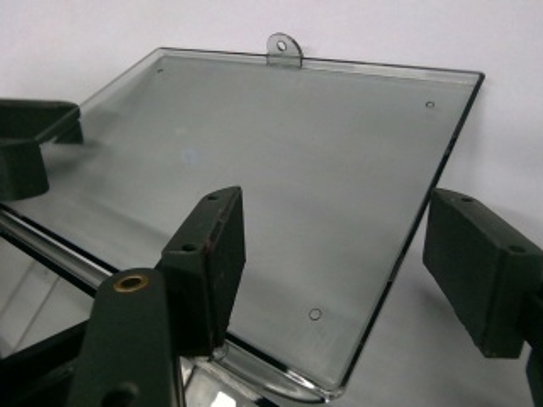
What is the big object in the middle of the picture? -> A clear plastic panel, perhaps a lid.
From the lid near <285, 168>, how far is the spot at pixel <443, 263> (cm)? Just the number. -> 8
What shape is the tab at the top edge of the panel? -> Rounded, with a hole.
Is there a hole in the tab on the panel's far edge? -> Yes, there is.
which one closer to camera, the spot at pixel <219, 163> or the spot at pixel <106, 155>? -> spot at pixel <219, 163>
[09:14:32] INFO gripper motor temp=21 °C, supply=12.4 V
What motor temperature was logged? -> The logged motor temperature was 21 °C.
